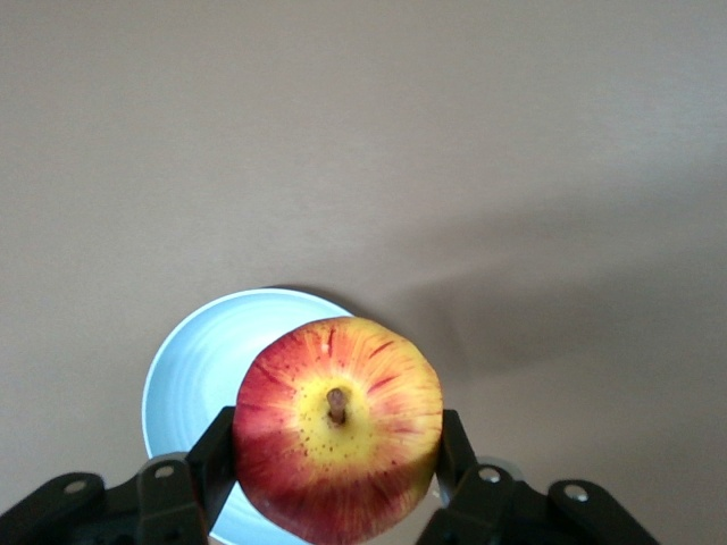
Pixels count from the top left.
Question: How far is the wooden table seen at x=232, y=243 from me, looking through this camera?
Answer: I don't see the wooden table anywhere in the frame.

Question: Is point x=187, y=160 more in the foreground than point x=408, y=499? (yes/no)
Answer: no

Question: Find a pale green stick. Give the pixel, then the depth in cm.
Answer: This image doesn't seem to have a pale green stick in it.

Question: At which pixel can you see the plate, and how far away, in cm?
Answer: x=198, y=369, 32.8 cm

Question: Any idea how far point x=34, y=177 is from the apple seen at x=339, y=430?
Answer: about 35.3 cm

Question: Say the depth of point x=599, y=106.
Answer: about 29.1 cm

